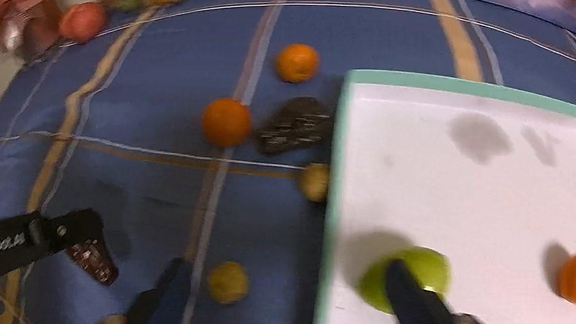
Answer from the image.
how wide would u say the orange at [226, 118] is
[centimeters] Tell me briefly.
=> Close to 3.6 centimeters.
Find the distance between the orange at [226, 118] and the camera. [centimeters] Tell me briefly.
=> Close to 21.2 centimeters.
Estimate the distance from the camera to the green fruit at [426, 265]. [centimeters] Tell me briefly.
=> The camera is 13.6 centimeters from the green fruit at [426, 265].
Taking depth into account, what's the distance between the orange at [226, 118] and the green fruit at [426, 265] in centimeters? Tell me briefly.
=> It comes to 16.4 centimeters.
